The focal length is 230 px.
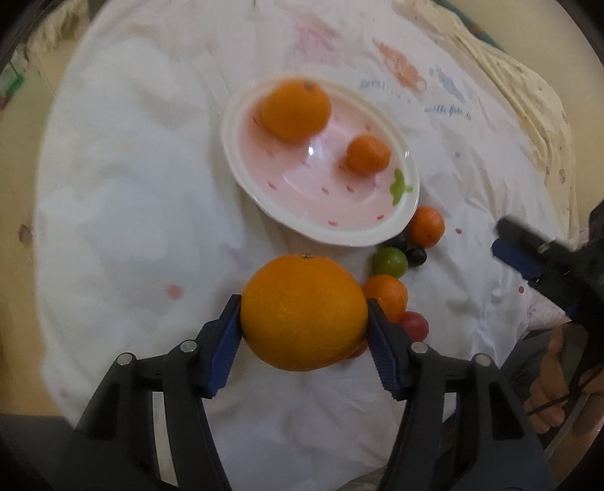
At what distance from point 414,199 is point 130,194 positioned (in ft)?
0.82

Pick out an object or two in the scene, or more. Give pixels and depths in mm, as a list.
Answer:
- big orange [304,311]: 90 mm
- mandarin [367,155]: 200 mm
- pink dish [287,212]: 167 mm

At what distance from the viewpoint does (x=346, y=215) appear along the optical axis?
0.666ft

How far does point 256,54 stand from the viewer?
0.682 ft

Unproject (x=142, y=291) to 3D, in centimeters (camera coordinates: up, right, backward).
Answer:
(-3.3, -10.7, -12.5)

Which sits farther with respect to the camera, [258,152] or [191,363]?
[258,152]

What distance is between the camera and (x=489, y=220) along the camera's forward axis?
27.7 cm

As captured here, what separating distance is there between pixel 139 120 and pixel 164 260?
0.13 m

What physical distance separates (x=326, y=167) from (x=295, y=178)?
37 mm

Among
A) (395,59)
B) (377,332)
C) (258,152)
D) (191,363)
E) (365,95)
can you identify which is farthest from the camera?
(395,59)

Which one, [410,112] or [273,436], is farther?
[410,112]

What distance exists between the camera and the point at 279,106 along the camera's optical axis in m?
0.17

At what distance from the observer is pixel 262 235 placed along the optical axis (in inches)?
6.57

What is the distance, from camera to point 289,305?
9.1 cm

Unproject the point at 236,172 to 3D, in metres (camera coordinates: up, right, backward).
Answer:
(0.049, -0.047, -0.155)

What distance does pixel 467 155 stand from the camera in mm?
286

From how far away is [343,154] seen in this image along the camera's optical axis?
22.7cm

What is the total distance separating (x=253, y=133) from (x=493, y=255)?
250 millimetres
